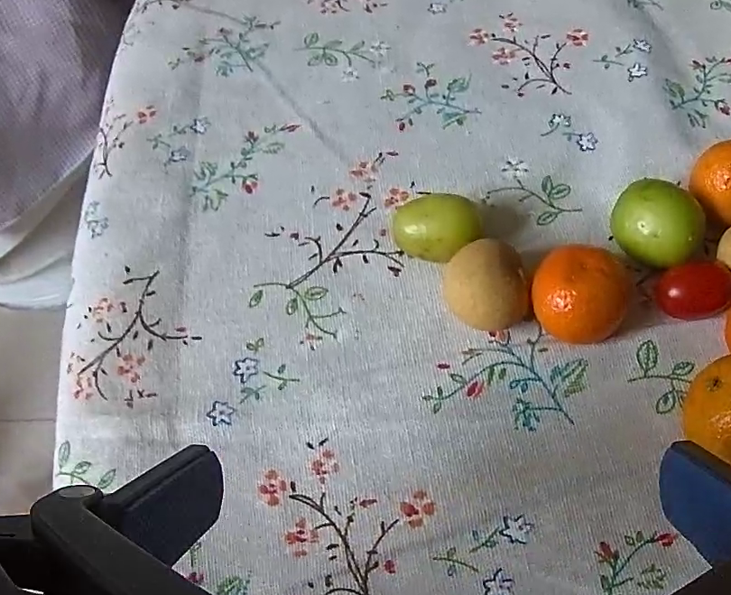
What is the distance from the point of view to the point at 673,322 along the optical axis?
0.678 ft

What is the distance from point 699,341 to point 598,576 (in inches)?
3.32

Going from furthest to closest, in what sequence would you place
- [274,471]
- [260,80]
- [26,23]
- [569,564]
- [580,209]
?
[26,23] → [260,80] → [580,209] → [274,471] → [569,564]

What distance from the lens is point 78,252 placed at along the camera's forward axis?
268mm

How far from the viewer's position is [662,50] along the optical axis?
0.27 m

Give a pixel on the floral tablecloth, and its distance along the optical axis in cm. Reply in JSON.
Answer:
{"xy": [350, 97], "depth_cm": 28.6}

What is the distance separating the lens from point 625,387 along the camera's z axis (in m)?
0.20

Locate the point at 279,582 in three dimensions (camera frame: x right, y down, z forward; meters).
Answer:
(-0.027, 0.085, 0.188)

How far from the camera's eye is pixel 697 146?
0.788 feet

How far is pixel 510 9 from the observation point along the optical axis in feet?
0.99

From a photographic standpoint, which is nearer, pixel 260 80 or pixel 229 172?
pixel 229 172

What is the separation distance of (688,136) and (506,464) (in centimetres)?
15.2

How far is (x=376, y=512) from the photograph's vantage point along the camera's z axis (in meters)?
0.20

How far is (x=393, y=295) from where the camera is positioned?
233mm

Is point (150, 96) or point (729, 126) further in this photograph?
point (150, 96)

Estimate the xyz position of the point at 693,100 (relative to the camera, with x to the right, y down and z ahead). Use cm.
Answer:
(13.9, -8.5, 25.5)

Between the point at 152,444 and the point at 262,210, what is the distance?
0.10 metres
